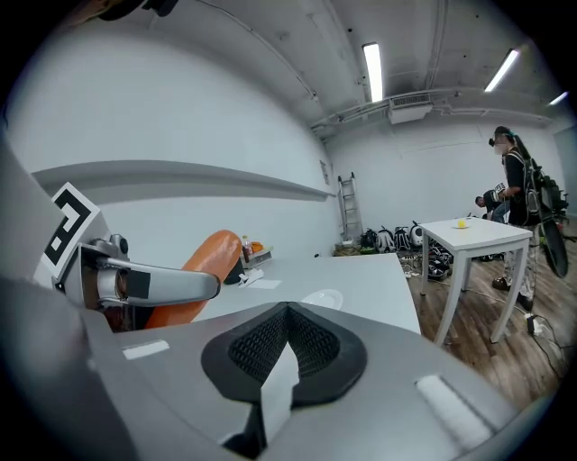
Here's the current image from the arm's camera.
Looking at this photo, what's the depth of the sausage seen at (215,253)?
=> 133 millimetres.
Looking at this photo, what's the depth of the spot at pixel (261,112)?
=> 1198 millimetres.
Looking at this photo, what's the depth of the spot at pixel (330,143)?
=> 2948 millimetres.
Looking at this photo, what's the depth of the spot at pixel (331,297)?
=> 389 millimetres.
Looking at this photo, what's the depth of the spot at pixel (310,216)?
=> 2025 millimetres.
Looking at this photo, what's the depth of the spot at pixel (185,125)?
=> 593 millimetres.
